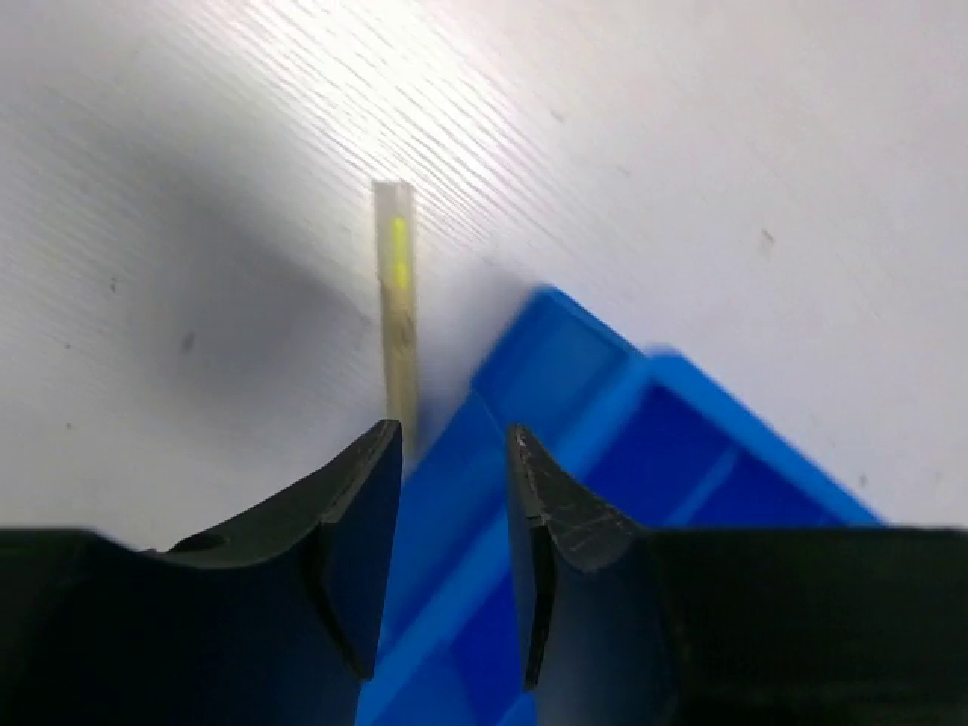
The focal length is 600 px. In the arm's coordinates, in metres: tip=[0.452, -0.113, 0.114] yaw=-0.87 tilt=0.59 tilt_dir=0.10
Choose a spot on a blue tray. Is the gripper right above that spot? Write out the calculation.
Blue tray: pixel (626, 446)
Spot straight below the gripper: (373, 319)
Offset right in the picture ~ 0.116 m
Offset up in the picture ~ -0.075 m
Picture right, in the arm's axes = (cos(yaw), sin(yaw)) = (cos(-0.87), sin(-0.87)) = (0.645, -0.764)
Picture up, in the arm's axes = (-sin(yaw), cos(yaw)) = (0.764, 0.645)
Move = offset right * picture right + offset up * picture up = 0.116 * (0.645, -0.764) + (-0.075) * (0.764, 0.645) = (0.018, -0.137) m
Goal = tip + move = (0.452, -0.113) + (0.018, -0.137) = (0.470, -0.250) m
Distance to move = sqrt(0.018**2 + (-0.137)**2) = 0.138 m
Lined up (within 0.02 m)? 0.138 >= 0.02, so no
